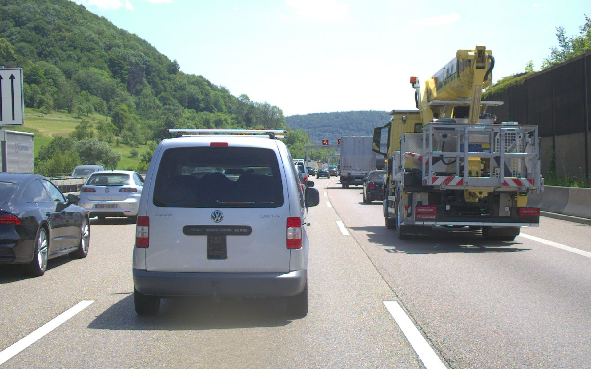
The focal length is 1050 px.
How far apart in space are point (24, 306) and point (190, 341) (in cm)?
307

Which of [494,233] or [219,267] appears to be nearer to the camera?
[219,267]

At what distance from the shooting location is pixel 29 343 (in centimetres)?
939

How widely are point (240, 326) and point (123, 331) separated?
111 centimetres

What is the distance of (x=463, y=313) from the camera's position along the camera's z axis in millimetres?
10833

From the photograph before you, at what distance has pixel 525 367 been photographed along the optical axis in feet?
26.6

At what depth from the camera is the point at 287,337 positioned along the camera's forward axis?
367 inches

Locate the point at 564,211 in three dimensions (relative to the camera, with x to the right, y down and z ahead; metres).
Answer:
(8.58, 0.97, 33.40)

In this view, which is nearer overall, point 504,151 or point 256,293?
point 256,293

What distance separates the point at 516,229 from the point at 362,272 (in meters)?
7.13

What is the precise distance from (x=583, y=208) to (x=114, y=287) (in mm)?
21137

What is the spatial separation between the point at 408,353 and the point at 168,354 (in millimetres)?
1951

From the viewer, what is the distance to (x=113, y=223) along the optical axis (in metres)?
27.4

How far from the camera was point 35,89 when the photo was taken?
29510 millimetres

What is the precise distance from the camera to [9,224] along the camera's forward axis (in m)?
13.2

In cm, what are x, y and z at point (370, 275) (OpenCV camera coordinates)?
(107, 132, 1472)

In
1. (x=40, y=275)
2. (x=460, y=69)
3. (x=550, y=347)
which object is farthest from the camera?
(x=460, y=69)

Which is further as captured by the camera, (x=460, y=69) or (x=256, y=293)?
(x=460, y=69)

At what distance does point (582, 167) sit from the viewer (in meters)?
39.3

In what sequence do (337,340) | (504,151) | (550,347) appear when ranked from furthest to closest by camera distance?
(504,151) > (337,340) > (550,347)

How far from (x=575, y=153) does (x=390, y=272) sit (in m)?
27.1

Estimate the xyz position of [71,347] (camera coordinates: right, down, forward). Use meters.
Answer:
(-1.87, 1.40, 8.91)

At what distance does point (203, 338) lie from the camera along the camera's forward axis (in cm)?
933
